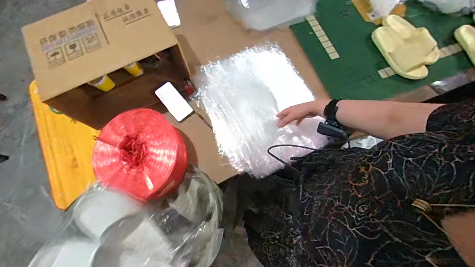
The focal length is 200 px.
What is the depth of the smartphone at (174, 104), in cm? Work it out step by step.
Opposite edges: (160, 86), (187, 117)
Physical span parallel to the image plane: about 16.0 cm
Apparent span = sqrt((187 - 160)^2 + (117 - 86)^2) = 41 px
Distance from the camera = focal length * physical span / apparent span = 200 * 16.0 / 41 = 78.0 cm
